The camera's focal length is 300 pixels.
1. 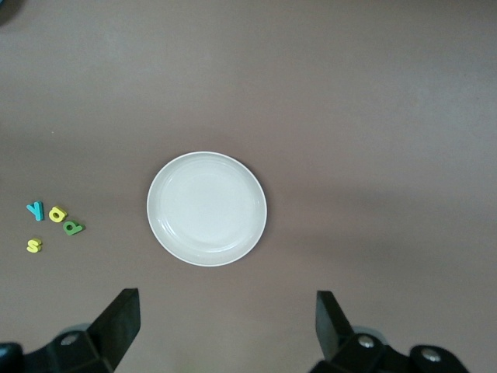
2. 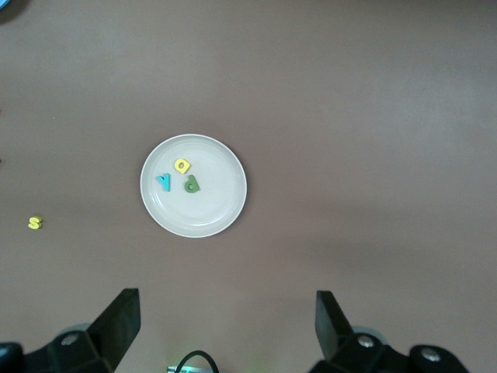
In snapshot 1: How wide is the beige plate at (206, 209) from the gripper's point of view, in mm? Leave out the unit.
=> 200
